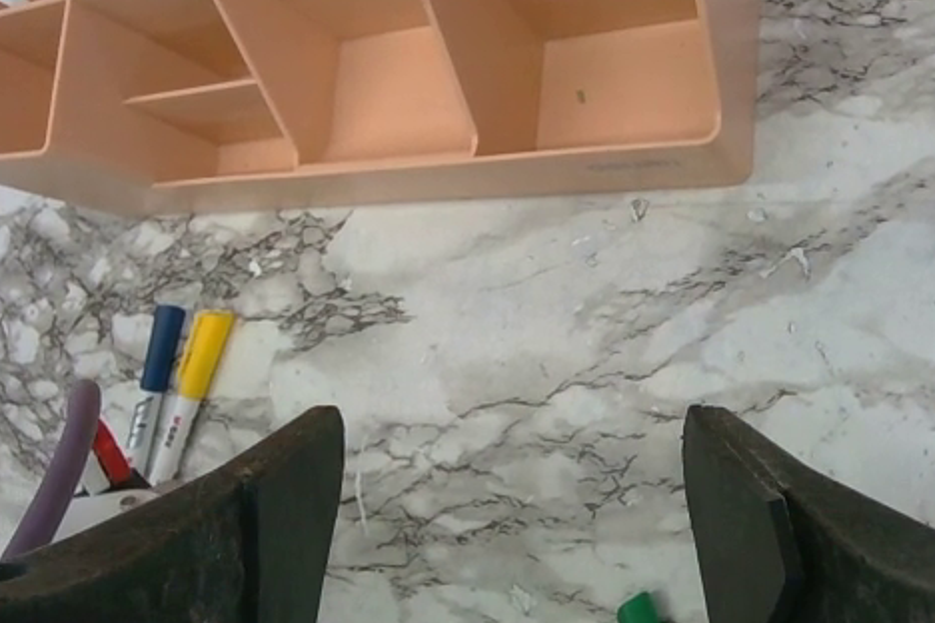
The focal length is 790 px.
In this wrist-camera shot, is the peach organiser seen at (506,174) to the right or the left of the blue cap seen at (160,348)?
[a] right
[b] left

[a]

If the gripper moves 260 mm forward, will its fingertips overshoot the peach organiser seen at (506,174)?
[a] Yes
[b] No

[a]

